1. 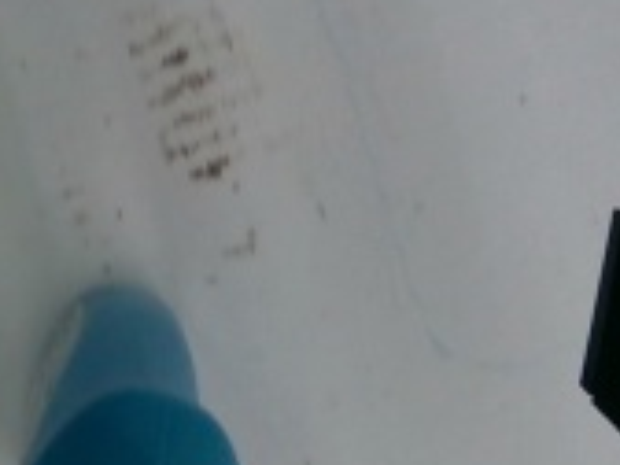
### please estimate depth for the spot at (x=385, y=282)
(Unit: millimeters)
The depth is 336 millimeters.

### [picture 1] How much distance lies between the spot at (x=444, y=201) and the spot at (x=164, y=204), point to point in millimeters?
The distance is about 112 millimeters.

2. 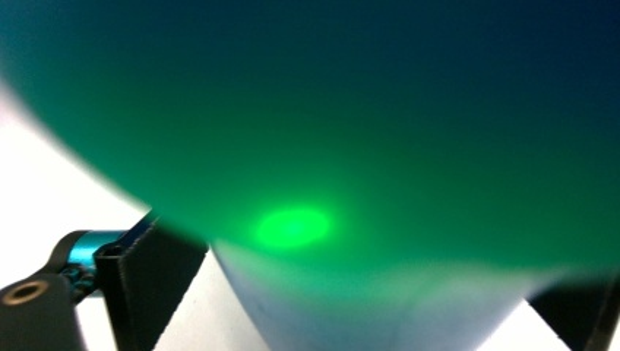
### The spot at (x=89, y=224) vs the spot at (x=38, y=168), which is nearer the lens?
I'd say the spot at (x=89, y=224).

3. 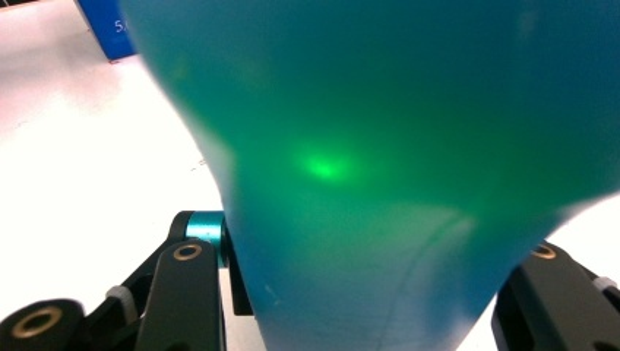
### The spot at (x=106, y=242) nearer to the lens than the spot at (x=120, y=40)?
Yes.

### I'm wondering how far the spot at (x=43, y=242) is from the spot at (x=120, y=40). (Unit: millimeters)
Around 220 millimeters.

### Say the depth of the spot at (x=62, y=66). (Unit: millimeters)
317 millimeters.

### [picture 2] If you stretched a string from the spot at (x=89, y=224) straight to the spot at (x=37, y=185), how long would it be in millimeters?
I get 59 millimeters.

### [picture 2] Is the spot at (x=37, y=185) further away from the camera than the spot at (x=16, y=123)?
No.

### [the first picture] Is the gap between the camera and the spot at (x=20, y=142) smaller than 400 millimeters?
Yes.

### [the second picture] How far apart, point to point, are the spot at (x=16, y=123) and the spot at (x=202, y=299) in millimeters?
About 227 millimeters apart.

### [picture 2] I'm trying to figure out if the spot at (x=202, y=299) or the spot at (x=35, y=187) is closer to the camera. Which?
The spot at (x=202, y=299) is the nearer one.

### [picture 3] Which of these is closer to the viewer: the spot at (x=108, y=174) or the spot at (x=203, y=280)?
The spot at (x=203, y=280) is closer to the camera.

